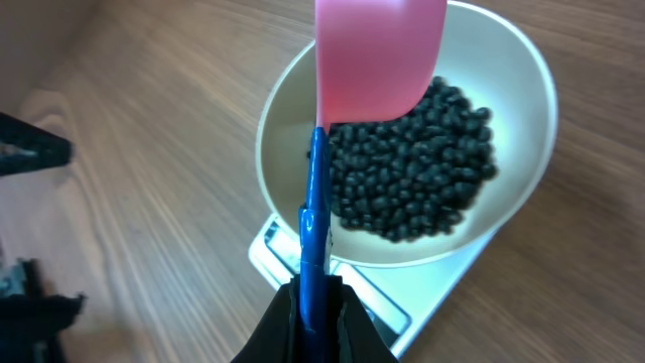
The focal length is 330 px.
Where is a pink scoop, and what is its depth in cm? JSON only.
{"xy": [377, 34], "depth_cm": 9.4}
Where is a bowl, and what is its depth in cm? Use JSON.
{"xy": [491, 64], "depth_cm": 19.5}
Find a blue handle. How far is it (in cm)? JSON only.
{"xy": [316, 210], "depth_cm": 9.1}
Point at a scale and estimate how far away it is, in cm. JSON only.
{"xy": [401, 293], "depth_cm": 22.8}
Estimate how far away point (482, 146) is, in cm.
21.2
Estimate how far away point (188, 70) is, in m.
0.461
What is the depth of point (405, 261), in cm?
15.9
